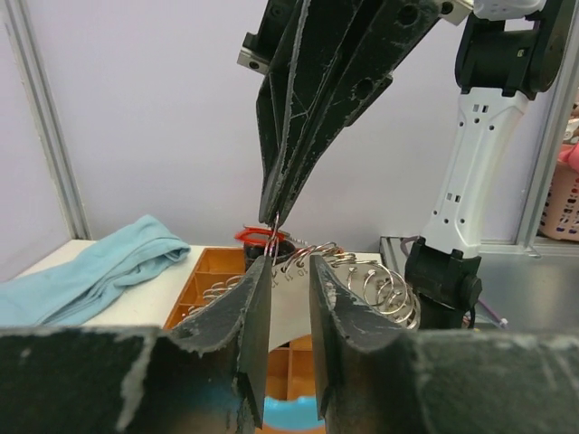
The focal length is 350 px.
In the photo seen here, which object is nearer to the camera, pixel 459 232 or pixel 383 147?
pixel 459 232

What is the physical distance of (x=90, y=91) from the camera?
0.733 m

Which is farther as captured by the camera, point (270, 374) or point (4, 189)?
point (4, 189)

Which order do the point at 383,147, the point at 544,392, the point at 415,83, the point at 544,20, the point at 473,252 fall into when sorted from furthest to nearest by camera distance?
the point at 383,147, the point at 415,83, the point at 473,252, the point at 544,20, the point at 544,392

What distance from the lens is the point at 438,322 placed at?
0.458 metres

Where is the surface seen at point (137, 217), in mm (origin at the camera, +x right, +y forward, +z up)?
(-378, 842, -3)

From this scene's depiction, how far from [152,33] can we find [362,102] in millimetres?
673

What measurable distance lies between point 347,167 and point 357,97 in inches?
23.38

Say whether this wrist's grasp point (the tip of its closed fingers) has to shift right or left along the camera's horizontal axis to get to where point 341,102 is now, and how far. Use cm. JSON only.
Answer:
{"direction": "right", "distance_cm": 2.3}

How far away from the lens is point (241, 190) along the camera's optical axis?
78.8 centimetres

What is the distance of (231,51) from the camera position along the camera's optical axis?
67.7 centimetres

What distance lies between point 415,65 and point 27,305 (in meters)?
0.765

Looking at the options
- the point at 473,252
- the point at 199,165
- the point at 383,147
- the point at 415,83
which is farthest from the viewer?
the point at 199,165

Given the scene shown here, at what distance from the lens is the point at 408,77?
66.3 cm

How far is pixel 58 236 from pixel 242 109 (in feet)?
1.722

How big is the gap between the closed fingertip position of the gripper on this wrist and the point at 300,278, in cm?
3.6

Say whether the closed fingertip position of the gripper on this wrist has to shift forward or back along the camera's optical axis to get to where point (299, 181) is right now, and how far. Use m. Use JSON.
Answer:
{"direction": "forward", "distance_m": 0.023}

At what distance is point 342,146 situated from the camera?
28.60 inches

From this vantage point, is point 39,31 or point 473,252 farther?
point 39,31

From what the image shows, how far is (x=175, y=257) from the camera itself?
2.273ft

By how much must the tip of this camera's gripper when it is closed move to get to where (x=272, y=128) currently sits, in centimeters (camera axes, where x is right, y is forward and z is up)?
(-1.0, 5.1, 6.9)

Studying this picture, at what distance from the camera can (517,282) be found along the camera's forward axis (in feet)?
2.068

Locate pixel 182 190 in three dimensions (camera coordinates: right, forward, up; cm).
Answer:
(-25.6, 80.2, 5.9)

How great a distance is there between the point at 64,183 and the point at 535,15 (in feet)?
2.965

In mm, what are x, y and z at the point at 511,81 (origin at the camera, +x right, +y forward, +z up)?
(227, 365, 141)

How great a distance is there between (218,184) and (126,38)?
0.338 meters

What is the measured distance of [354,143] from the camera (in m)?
0.722
